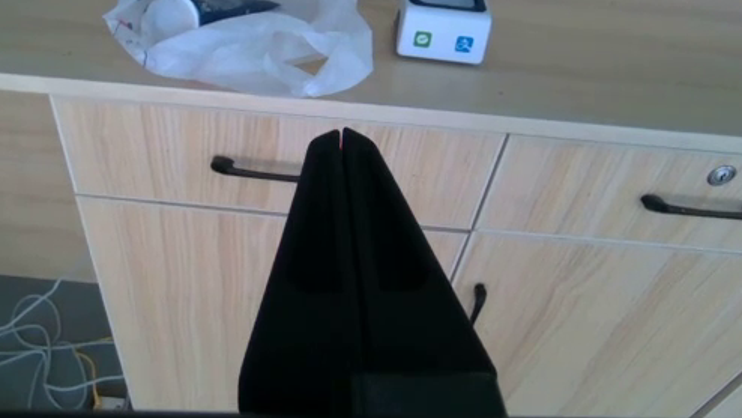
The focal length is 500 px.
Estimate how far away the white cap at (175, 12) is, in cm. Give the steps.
Actual span ~ 5.7 cm
Endpoints: (143, 25), (195, 6)
Span in pixels = sqrt((195 - 143)**2 + (25 - 6)**2) = 55 px
Depth = focal length * actual span / span in pixels = 500 * 5.7 / 55 = 51.8 cm
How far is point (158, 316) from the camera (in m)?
0.686
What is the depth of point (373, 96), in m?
0.479
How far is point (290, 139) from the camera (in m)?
0.498
